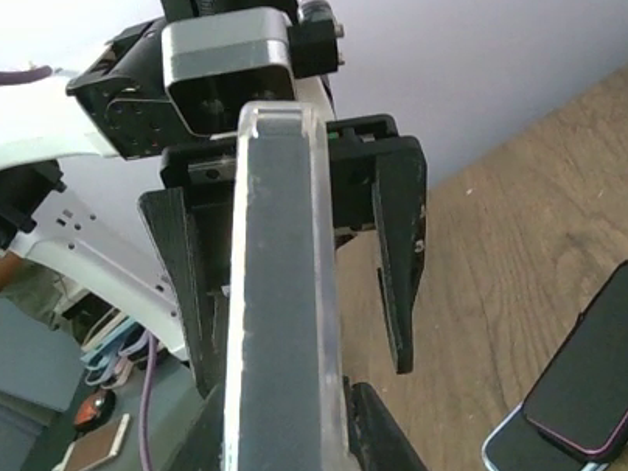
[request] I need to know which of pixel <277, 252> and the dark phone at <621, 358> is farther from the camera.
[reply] The dark phone at <621, 358>
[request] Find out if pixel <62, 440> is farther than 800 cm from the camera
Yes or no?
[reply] No
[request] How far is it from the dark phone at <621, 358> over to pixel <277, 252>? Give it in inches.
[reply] ~16.5 in
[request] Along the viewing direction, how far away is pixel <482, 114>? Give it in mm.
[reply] ~787 mm
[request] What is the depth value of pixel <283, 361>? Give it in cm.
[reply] ~6.1 cm
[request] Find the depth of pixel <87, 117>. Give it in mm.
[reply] ~351 mm
